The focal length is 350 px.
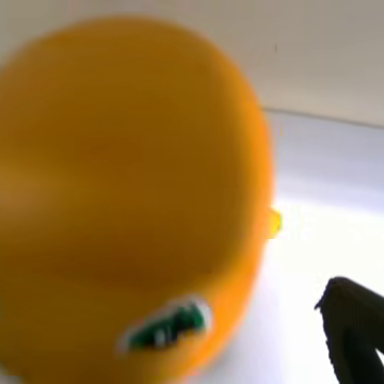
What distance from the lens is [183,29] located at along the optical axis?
0.179 metres

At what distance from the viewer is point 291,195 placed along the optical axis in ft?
0.643

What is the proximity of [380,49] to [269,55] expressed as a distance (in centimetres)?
5.0

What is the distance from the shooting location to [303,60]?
188 mm

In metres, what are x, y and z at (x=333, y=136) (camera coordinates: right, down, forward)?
(0.081, -0.032, 0.217)

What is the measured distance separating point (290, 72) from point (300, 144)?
41mm

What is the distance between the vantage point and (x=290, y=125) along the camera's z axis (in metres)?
0.217

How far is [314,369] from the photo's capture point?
0.521 feet

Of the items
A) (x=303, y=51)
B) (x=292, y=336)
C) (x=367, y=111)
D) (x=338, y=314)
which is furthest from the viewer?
(x=367, y=111)

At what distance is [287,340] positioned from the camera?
0.532 ft

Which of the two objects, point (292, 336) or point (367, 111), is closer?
point (292, 336)

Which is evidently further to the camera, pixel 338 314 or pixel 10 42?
pixel 10 42

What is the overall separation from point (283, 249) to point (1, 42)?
0.643 feet

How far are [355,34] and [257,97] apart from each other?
56 mm

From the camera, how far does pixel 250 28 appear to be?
174 mm

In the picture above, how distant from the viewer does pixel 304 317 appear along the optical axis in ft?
0.552

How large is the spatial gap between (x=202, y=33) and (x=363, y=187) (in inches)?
4.71

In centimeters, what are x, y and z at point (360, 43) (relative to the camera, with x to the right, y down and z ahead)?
(7.9, -7.1, 17.8)

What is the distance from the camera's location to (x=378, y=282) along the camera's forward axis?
181 millimetres

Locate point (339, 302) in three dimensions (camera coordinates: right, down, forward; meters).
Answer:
(0.035, 0.027, 0.091)

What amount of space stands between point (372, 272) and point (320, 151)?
0.231 ft

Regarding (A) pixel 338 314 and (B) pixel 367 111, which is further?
(B) pixel 367 111

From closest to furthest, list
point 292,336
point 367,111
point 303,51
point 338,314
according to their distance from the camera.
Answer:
1. point 338,314
2. point 292,336
3. point 303,51
4. point 367,111
